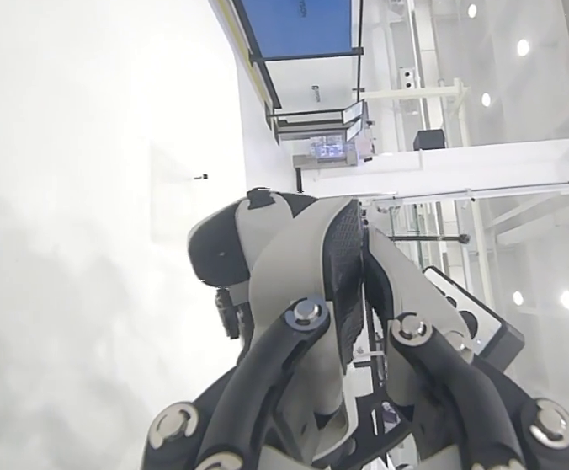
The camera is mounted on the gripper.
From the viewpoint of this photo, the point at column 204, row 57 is 0.53 meters away.
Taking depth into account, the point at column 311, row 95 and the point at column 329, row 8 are 1.13 meters apart.
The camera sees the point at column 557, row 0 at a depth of 3.80 meters.
